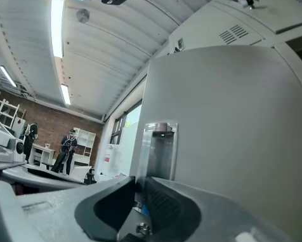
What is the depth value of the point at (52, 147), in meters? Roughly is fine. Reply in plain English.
In camera coordinates, the point at (52, 147) has a depth of 2.93 meters.
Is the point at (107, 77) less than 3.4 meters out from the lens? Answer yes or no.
Yes.
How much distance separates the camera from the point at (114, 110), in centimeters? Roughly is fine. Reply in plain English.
The z-distance from the camera to the point at (114, 110) is 334 centimeters.
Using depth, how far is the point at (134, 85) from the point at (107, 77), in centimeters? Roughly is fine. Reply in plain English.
In the real scene, the point at (134, 85) and the point at (107, 77) are separated by 79 centimeters, point to point.
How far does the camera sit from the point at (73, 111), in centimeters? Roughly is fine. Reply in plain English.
The distance from the camera to the point at (73, 111) is 360 centimeters.
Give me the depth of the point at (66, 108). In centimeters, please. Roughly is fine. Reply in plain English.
Relative to the camera, the point at (66, 108) sits at a depth of 343 centimeters.
